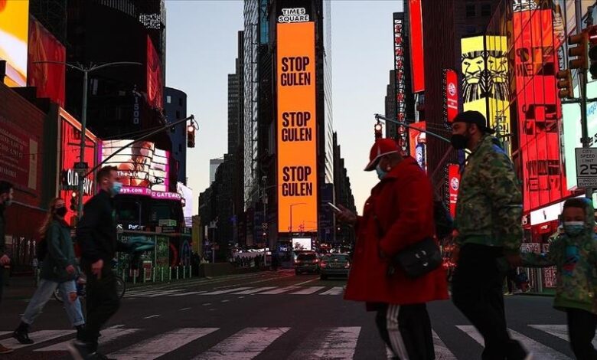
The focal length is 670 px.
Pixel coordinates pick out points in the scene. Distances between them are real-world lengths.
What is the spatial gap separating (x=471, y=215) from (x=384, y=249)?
0.78m

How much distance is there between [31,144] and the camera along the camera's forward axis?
3988 centimetres

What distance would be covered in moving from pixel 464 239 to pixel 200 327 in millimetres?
6221

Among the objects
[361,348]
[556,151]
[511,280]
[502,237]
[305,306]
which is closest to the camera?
[502,237]

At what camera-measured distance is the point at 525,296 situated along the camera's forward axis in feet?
61.7

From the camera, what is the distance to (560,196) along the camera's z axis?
1252 inches

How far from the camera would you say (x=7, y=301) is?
19078 mm

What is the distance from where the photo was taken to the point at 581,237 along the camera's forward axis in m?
5.47

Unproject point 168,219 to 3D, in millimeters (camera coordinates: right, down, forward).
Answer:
(-9738, 2941, 50125)

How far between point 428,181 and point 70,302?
17.6 ft

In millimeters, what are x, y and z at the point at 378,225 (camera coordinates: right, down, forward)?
(560, 319, 4699)

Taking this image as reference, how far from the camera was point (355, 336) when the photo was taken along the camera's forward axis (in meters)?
8.93

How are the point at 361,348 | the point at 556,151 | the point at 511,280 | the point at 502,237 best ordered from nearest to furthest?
the point at 502,237, the point at 361,348, the point at 511,280, the point at 556,151

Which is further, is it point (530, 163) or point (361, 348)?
point (530, 163)

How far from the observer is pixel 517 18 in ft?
133

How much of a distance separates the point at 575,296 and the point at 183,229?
149 feet

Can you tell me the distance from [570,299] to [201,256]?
5899 centimetres

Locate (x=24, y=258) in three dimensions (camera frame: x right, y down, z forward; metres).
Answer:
(-14.83, 4.24, 36.31)

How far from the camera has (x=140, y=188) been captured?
54.9 m

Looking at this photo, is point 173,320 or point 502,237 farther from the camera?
point 173,320

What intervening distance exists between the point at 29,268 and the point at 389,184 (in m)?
35.2

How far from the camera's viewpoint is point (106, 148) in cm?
6425

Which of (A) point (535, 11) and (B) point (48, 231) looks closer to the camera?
(B) point (48, 231)
